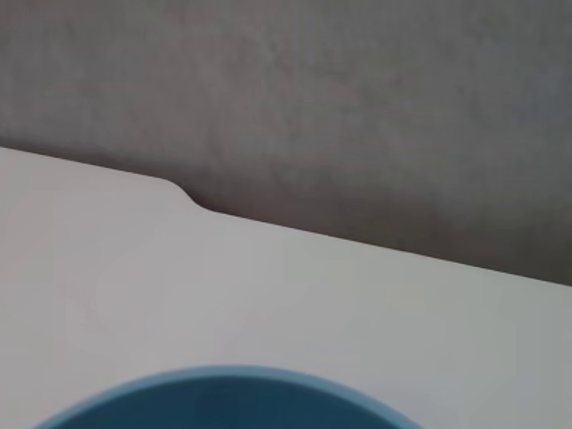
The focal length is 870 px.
Depth-wise, which is further back, the point at x=499, y=296 or the point at x=139, y=159? Answer: point at x=139, y=159
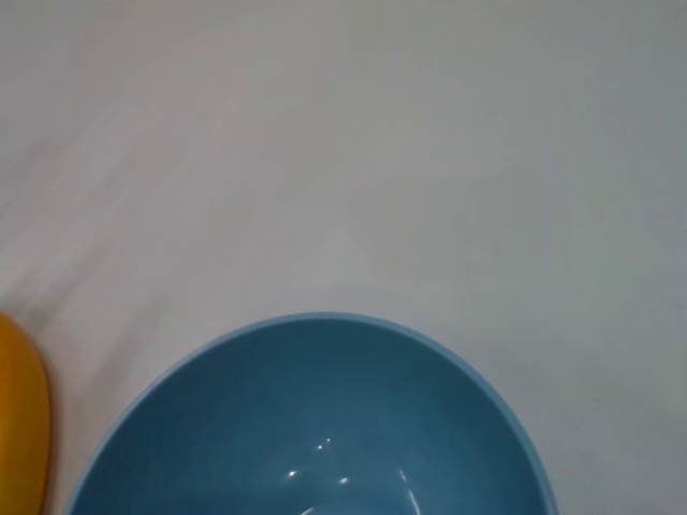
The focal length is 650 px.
Depth-wise, which is further back, the point at x=145, y=72 or the point at x=399, y=173? Answer: point at x=145, y=72
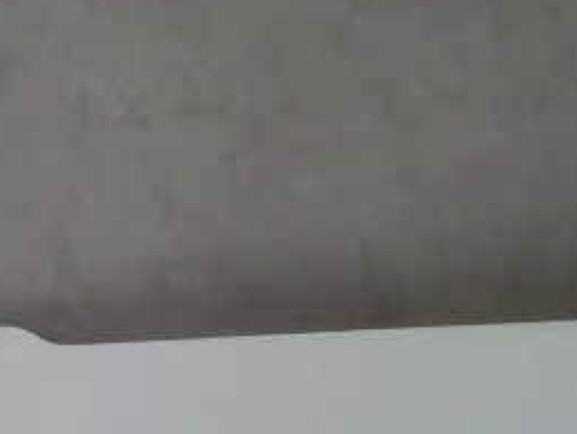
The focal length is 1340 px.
Depth-wise, which is further back, the point at x=549, y=392 or the point at x=85, y=306? Answer: point at x=85, y=306
